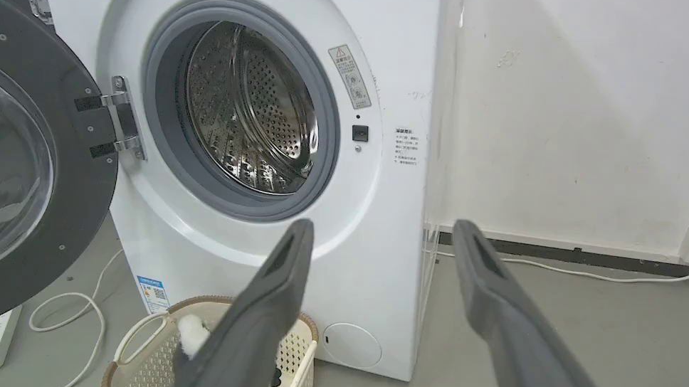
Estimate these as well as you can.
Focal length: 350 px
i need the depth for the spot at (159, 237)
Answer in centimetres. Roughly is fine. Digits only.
68

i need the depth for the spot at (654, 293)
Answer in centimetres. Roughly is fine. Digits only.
81

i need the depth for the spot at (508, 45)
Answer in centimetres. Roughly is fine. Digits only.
81

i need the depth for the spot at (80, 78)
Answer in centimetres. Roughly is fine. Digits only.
54

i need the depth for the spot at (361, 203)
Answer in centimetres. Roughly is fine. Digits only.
52

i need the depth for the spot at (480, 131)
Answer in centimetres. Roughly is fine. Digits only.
91

